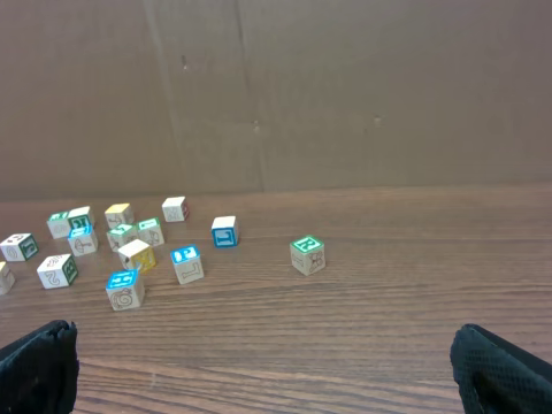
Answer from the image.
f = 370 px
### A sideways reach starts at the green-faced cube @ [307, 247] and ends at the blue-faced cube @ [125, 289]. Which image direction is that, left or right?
left

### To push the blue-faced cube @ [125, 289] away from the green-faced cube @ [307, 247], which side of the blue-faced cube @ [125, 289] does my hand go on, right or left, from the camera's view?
right

